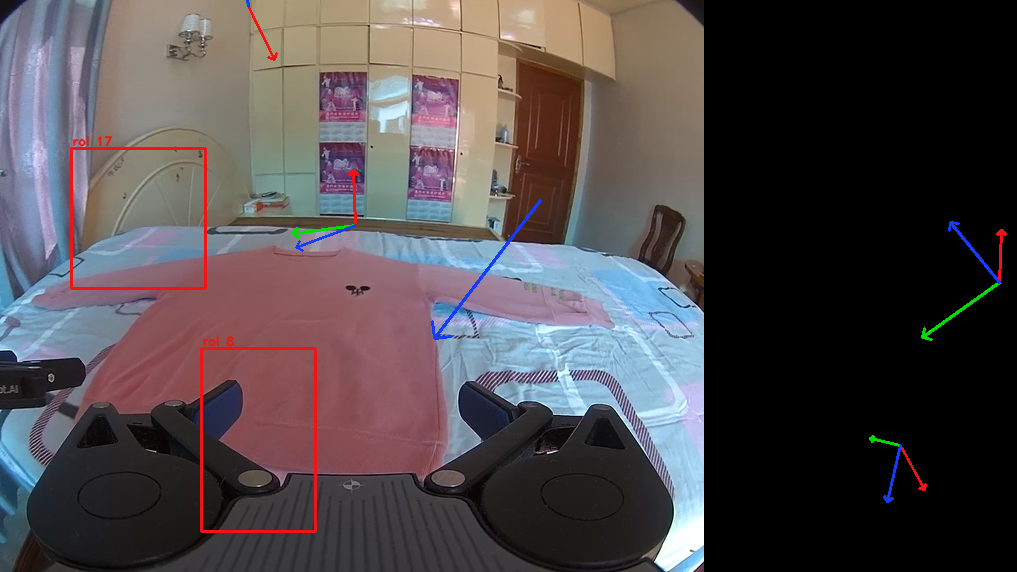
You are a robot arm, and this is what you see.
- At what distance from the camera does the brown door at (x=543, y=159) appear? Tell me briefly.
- Estimated at 2.62 m.
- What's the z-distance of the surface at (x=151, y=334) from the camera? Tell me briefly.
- 0.42 m or so.
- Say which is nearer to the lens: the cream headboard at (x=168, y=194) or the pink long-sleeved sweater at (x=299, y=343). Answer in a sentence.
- I'd say the pink long-sleeved sweater.
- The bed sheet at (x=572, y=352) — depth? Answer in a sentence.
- It's about 0.40 m away.
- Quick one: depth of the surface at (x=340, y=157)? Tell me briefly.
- About 2.53 m from the camera.
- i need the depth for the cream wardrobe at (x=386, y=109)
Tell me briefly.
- 2.29 m.
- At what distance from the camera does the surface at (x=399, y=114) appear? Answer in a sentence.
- It's 2.30 m away.
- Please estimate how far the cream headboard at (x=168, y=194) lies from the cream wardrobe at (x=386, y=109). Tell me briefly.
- 1.80 m
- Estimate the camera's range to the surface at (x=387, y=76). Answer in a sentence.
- I'd estimate 2.14 m.
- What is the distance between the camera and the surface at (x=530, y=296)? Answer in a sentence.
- The surface at (x=530, y=296) sits about 0.53 m away.
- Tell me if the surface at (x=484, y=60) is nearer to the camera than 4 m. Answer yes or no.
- Yes
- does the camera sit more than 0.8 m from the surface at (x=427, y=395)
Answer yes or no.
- No
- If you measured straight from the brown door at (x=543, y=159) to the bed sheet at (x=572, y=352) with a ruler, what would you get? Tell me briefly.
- 3.12 m
